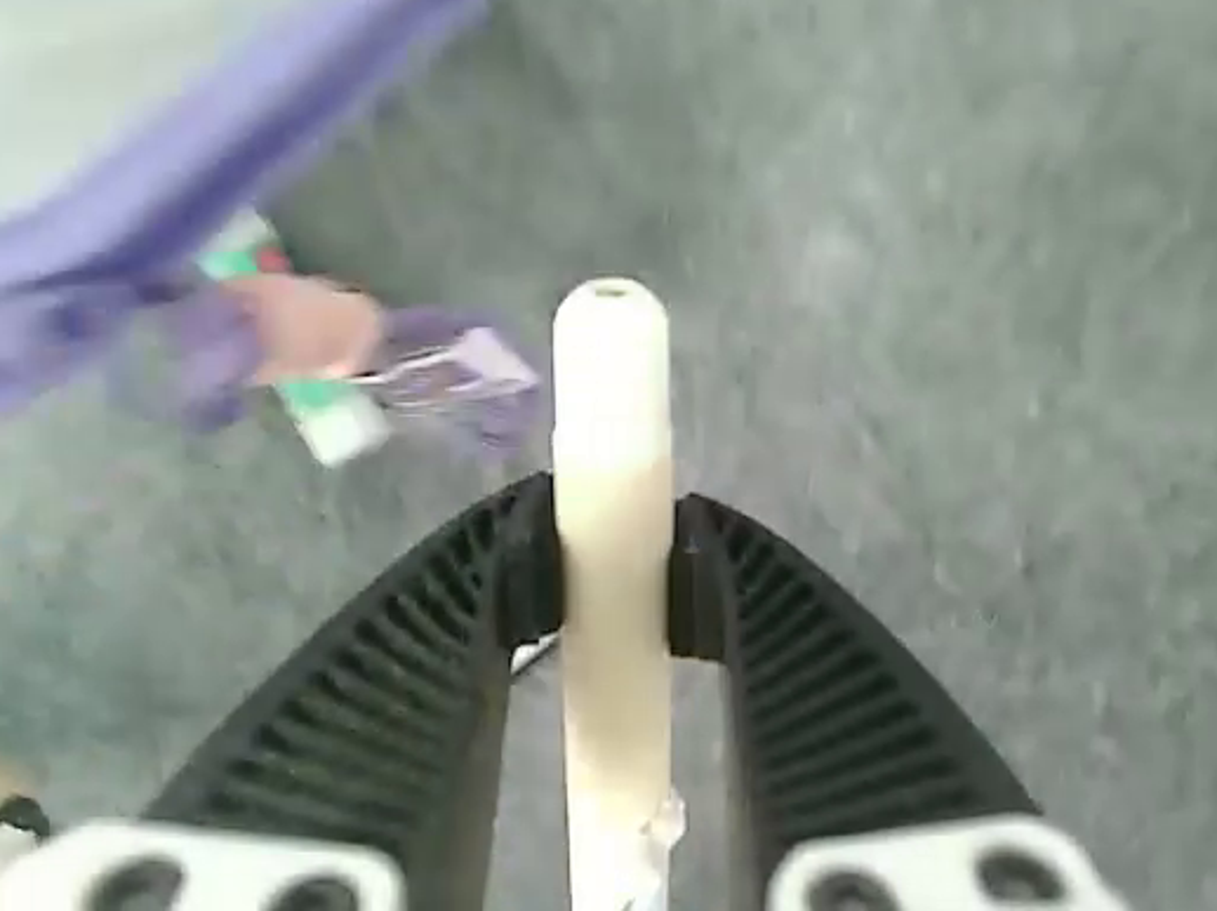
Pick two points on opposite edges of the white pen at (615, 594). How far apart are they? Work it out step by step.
Real size ≈ 1.3 cm
Edge pixels: (564, 596), (668, 593)
Apparent size = √((668 - 564)² + (596 - 593)²) = 104 px
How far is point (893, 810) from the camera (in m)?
0.083
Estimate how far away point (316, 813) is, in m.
0.080
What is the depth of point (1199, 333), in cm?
28.3
